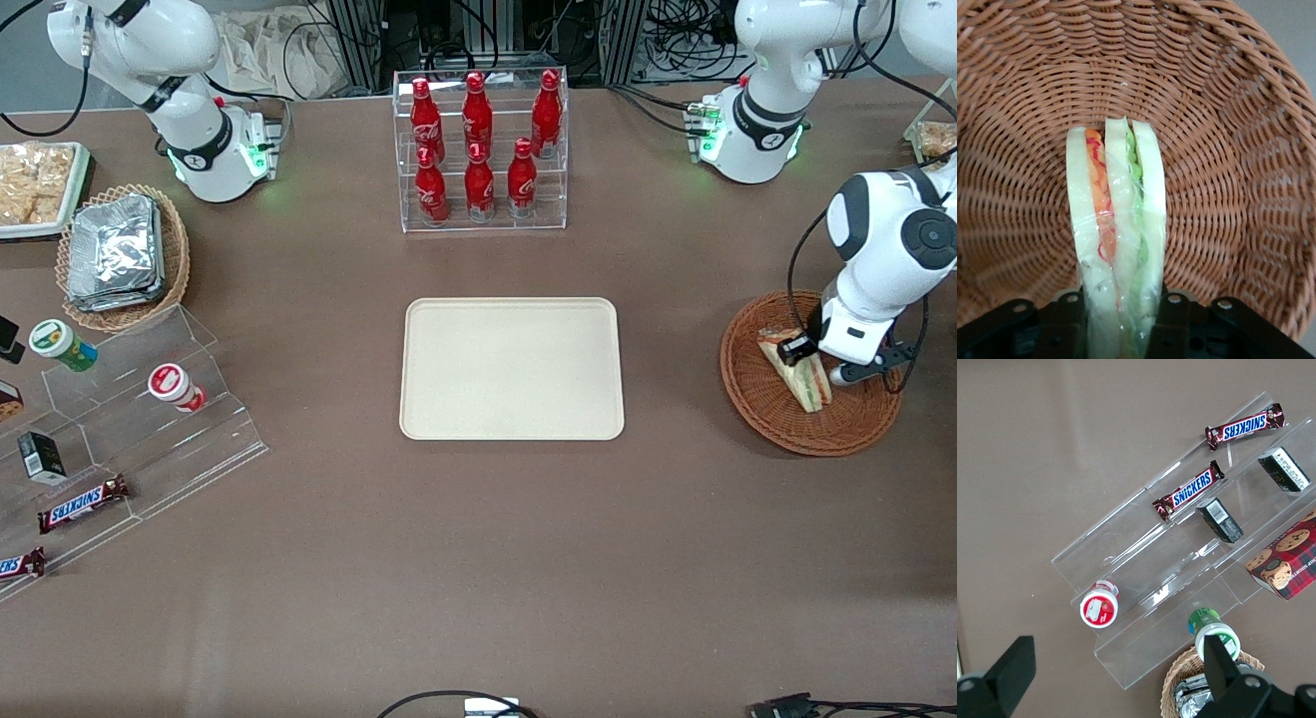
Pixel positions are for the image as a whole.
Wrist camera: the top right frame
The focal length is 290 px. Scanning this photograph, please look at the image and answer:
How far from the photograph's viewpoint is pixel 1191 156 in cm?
20.0

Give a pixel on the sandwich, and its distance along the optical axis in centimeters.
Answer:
[1115,224], 13.9 centimeters

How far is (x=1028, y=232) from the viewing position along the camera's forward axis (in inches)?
8.29

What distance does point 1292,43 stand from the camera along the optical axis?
0.205 metres

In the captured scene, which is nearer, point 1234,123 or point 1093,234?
point 1093,234

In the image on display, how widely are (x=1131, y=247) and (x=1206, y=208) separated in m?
0.088

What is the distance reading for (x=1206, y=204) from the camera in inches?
8.05

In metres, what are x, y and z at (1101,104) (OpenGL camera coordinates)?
(-0.024, 0.051, -0.200)

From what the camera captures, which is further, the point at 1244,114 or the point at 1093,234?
the point at 1244,114

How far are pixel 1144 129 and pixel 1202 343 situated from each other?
11.1 cm

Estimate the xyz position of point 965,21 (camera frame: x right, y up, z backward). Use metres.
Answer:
(-0.092, 0.085, -0.160)

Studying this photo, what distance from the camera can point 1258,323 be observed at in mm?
99

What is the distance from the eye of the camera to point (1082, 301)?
12.0 centimetres

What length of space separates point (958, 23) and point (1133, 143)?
0.371ft

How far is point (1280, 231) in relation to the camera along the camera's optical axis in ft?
0.599

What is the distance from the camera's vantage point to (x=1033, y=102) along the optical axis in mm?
201

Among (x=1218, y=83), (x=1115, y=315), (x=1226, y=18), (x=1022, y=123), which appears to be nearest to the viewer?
(x=1115, y=315)

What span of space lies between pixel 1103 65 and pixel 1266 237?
161 millimetres
